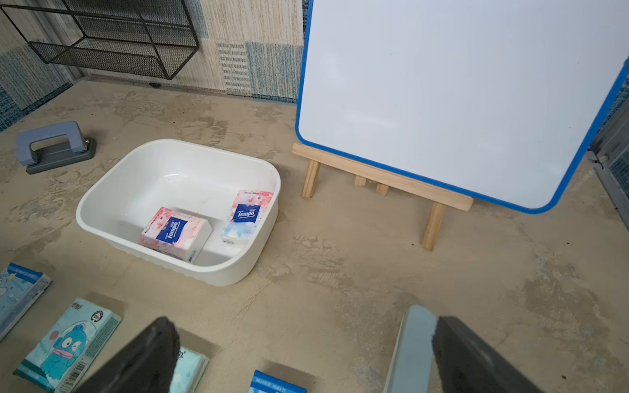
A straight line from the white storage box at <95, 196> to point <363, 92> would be 37.5 centimeters long.
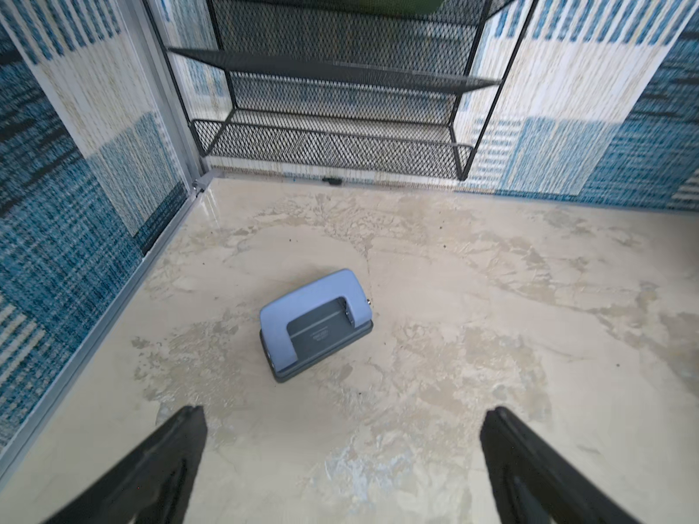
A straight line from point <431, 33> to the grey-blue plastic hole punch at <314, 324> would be 34.9 centimeters long.
